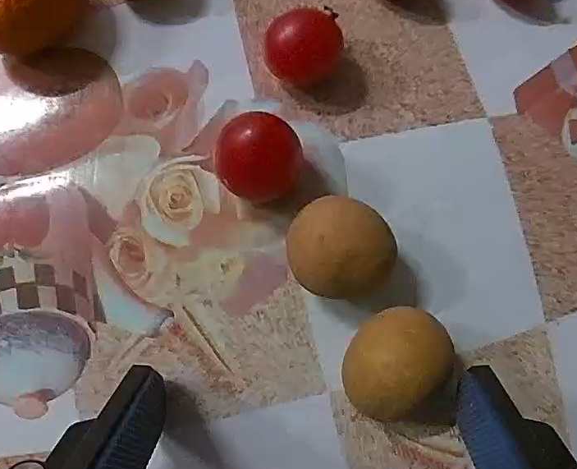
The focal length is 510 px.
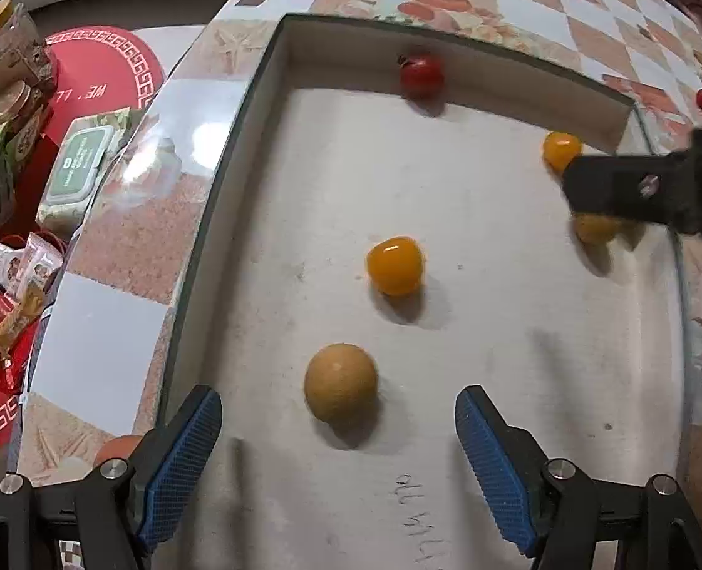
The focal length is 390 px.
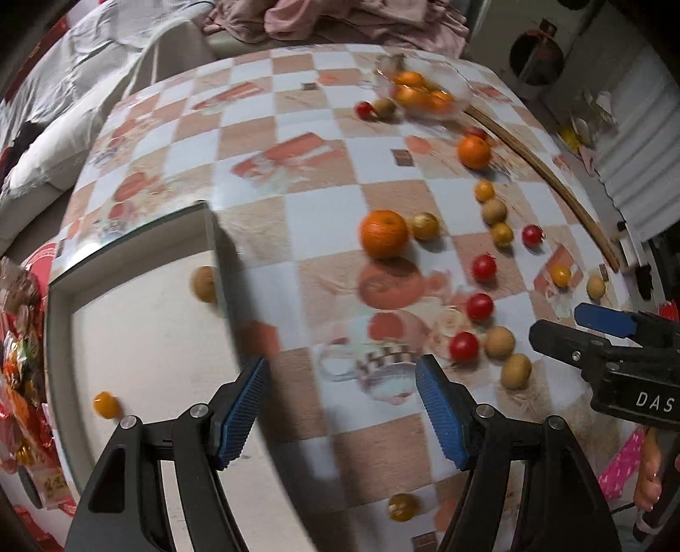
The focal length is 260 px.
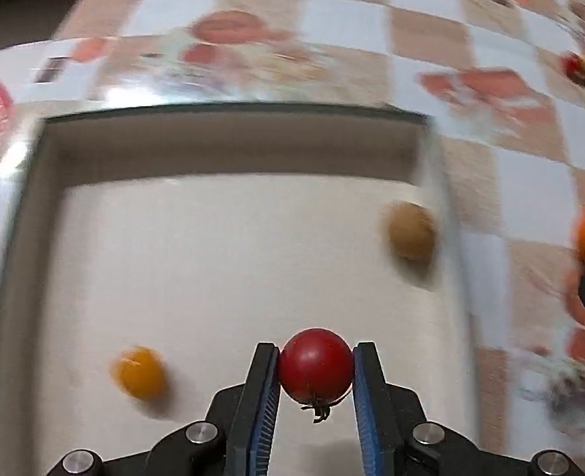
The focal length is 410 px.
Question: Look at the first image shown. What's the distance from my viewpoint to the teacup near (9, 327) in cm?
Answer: The teacup near (9, 327) is at a depth of 12.3 cm.

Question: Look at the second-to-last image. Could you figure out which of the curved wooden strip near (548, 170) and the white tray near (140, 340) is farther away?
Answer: Comparing the curved wooden strip near (548, 170) with the white tray near (140, 340), the object at greater depth is the curved wooden strip.

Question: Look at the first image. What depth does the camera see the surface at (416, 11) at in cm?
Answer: The camera is separated from the surface at (416, 11) by 14.8 cm.

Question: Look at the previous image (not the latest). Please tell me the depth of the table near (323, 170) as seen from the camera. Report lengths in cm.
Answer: The depth of the table near (323, 170) is 22.1 cm.

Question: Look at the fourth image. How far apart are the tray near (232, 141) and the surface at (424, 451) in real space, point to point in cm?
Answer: The tray near (232, 141) and the surface at (424, 451) sit about 18.1 cm from each other.

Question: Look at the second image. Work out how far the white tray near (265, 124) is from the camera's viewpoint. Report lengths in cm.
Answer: The white tray near (265, 124) sits 17.5 cm from the camera.

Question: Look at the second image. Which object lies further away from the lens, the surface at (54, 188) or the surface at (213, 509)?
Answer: As for the surface at (54, 188) and the surface at (213, 509), the farther away is the surface at (54, 188).

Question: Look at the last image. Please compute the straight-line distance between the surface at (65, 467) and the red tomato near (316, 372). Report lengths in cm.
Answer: The red tomato near (316, 372) lies at a distance from the surface at (65, 467) of about 6.9 cm.

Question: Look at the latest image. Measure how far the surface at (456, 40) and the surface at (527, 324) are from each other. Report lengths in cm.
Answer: Straight-line distance, the surface at (456, 40) to the surface at (527, 324): 21.4 cm.

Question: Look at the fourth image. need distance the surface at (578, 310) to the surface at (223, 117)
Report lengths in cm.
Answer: Going straight from the surface at (578, 310) to the surface at (223, 117) covers 22.6 cm.

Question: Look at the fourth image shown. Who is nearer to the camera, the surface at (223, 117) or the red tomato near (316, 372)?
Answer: Measured from the camera, the closer of the surface at (223, 117) and the red tomato near (316, 372) is the red tomato near (316, 372).

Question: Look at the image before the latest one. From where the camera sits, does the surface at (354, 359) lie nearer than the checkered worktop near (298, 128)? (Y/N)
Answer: Y

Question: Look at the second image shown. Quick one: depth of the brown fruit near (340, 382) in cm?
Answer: The z-distance from the camera to the brown fruit near (340, 382) is 11.9 cm.

